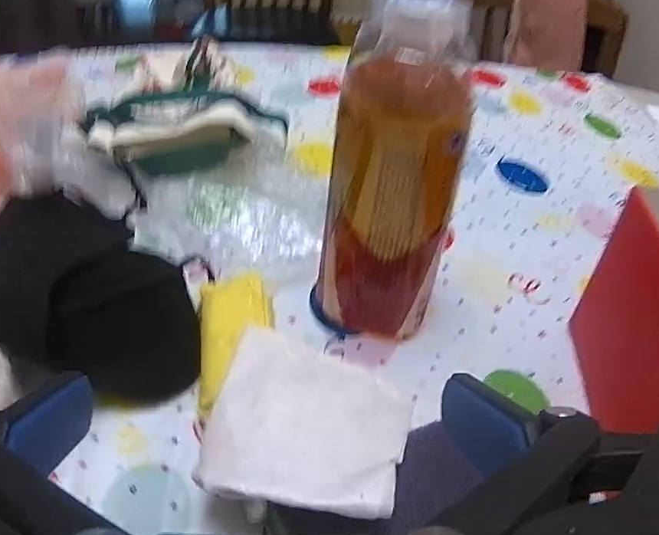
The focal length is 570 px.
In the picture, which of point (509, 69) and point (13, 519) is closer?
point (13, 519)

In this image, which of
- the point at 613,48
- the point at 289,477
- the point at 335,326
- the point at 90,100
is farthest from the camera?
the point at 613,48

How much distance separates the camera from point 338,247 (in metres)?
0.293

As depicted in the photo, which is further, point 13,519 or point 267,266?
point 267,266

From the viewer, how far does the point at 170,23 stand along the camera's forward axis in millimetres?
2298

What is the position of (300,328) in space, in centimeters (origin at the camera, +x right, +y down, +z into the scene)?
(-1.6, 3.4, 31.9)

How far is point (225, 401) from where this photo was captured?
0.236m

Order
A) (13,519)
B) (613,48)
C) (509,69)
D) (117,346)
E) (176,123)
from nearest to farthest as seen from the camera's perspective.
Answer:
(13,519), (117,346), (176,123), (509,69), (613,48)

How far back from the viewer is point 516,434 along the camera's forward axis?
10.5cm

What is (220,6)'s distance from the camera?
65.55 inches

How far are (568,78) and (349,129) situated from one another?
1.632 feet

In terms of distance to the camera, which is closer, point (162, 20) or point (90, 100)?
point (90, 100)

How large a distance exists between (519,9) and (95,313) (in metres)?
1.001

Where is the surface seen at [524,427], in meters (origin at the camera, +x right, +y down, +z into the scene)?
(0.039, 0.031, 0.105)

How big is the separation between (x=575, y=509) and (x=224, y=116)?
1.184 ft

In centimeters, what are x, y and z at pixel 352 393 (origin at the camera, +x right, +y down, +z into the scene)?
(1.1, 5.4, 24.3)

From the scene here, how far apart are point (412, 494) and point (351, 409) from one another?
4.5cm

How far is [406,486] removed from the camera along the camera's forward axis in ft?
0.729

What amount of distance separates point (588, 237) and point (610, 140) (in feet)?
0.597

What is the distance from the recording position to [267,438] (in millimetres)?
220

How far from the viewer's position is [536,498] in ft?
0.239

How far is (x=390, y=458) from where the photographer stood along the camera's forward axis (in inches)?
8.33

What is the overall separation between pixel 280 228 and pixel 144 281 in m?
0.123
